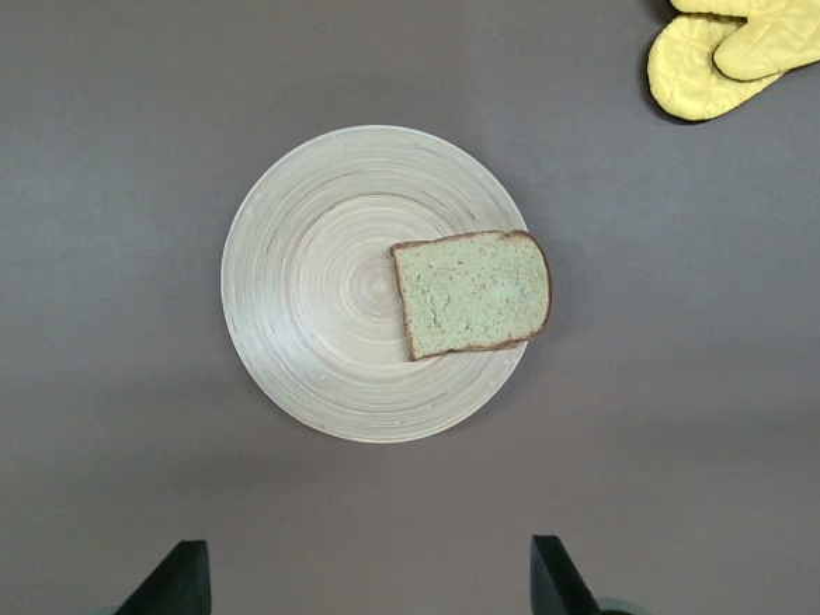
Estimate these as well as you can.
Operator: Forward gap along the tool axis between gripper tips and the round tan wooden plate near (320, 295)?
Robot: 15.5 in.
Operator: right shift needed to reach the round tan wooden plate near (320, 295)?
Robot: No.
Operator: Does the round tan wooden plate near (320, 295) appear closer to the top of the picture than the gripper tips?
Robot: Yes.
